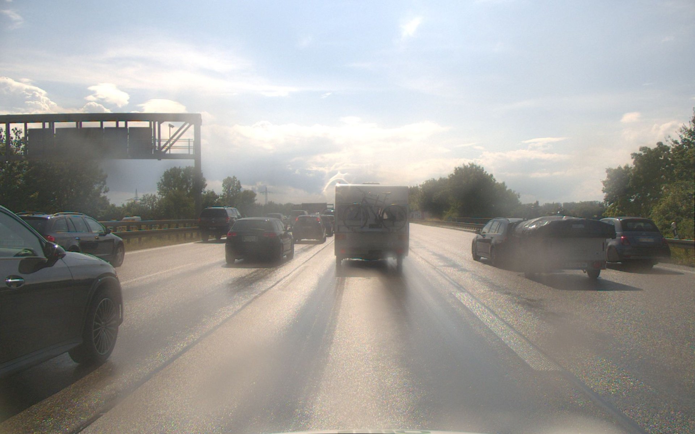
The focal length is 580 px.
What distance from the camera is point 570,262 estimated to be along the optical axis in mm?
13282

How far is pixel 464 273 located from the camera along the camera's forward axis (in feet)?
50.5

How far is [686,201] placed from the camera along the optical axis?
95.0ft

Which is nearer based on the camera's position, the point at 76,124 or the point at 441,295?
the point at 441,295

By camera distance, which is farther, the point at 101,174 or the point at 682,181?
the point at 101,174

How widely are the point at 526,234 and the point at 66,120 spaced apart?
3531 centimetres

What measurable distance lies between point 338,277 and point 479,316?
313 inches

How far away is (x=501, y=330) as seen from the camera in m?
7.81

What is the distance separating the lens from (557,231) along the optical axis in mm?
13107

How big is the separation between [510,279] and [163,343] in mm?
9019

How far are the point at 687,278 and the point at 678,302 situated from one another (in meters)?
4.81

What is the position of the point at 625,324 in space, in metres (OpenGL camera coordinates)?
(3.80, -1.48, -8.15)

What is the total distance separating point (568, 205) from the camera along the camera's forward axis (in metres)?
15.7

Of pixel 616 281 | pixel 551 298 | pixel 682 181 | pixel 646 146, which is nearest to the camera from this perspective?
pixel 551 298

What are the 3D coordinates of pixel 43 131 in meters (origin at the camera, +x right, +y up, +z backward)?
(-20.95, 5.29, -39.59)

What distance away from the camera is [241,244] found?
17.2 metres

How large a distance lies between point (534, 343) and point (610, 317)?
7.77ft

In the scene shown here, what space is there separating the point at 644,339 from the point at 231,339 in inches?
200

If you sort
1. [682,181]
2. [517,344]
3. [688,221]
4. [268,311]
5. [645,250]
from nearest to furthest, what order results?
[517,344] < [268,311] < [645,250] < [688,221] < [682,181]

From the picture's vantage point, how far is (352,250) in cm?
1651

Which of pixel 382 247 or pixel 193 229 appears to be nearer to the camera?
pixel 382 247

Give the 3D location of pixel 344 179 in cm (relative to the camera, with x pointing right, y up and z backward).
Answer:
(-23, 90, -1617)

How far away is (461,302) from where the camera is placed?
10188mm
